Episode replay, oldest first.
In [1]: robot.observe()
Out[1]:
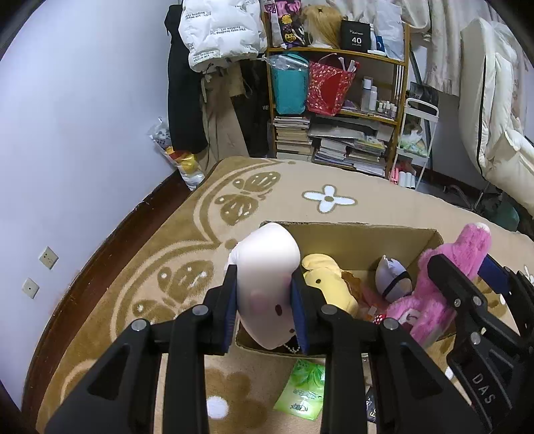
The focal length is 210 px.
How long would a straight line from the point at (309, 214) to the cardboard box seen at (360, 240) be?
16.5 cm
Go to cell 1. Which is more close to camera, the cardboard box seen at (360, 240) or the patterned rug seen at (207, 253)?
the cardboard box
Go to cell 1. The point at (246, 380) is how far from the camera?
20.9 cm
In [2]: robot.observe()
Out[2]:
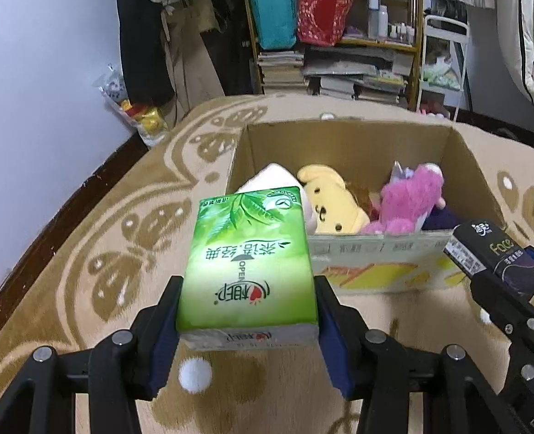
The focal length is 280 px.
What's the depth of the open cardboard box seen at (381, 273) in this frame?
23.5 cm
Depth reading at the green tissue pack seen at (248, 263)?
10.8 cm
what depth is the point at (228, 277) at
10.5 cm
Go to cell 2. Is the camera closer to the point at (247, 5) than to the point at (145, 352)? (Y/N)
N
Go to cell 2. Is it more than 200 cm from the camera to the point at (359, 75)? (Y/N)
N
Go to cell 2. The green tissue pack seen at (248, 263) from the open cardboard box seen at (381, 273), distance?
17.0 cm
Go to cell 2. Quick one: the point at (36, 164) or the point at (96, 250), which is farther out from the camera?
the point at (36, 164)
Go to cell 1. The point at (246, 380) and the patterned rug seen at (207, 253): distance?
23.2 cm
